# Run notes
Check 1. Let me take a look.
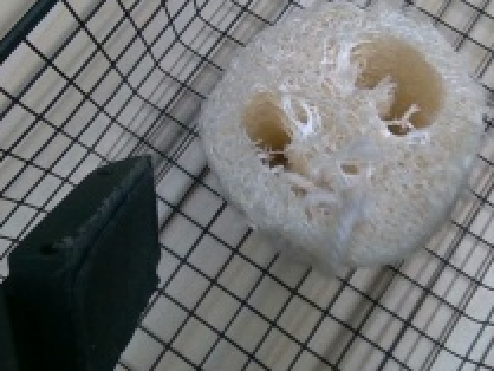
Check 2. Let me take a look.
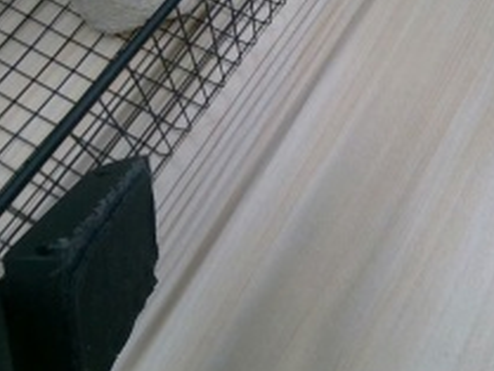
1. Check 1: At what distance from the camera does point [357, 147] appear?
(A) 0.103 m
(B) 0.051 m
(A) 0.103 m
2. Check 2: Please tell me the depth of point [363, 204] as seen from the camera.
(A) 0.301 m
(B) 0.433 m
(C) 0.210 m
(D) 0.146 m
(C) 0.210 m
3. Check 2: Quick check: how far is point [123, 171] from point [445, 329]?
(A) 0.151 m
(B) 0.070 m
(A) 0.151 m
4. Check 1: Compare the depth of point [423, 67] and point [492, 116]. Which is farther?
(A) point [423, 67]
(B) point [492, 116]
(B) point [492, 116]
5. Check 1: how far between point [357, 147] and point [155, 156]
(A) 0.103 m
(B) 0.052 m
(A) 0.103 m
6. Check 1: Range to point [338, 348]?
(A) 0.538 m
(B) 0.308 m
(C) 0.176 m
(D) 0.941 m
(C) 0.176 m
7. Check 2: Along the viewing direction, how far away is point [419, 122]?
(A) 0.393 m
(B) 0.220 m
(B) 0.220 m
